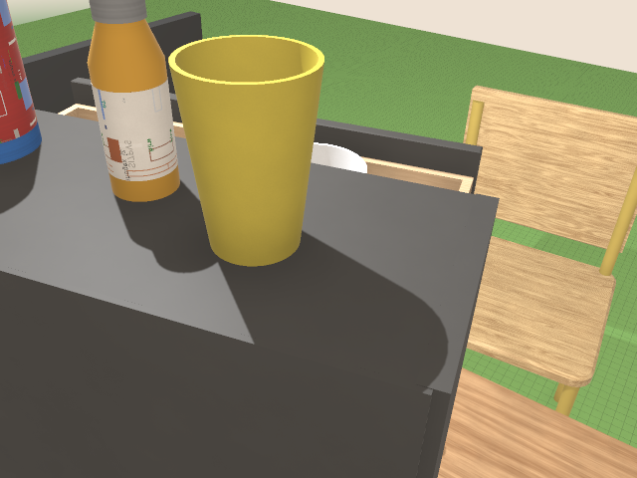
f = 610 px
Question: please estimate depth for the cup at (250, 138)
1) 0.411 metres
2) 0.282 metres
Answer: 2

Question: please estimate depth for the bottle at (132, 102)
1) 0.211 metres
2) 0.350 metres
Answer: 2

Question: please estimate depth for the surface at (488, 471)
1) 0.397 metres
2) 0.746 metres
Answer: 2

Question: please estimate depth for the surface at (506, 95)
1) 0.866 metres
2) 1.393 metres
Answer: 2

